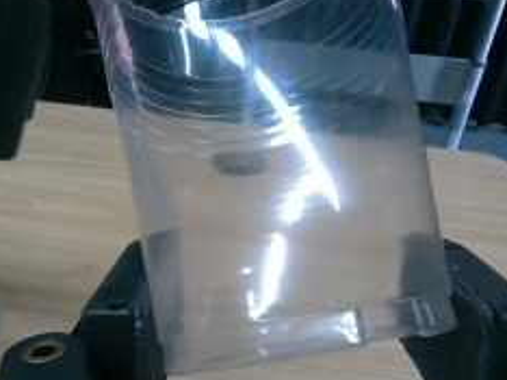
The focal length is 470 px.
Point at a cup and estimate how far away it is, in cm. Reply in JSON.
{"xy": [274, 183], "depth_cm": 7.4}
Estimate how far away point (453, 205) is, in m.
0.379
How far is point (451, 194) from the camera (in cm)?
39.2
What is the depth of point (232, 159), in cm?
7.4
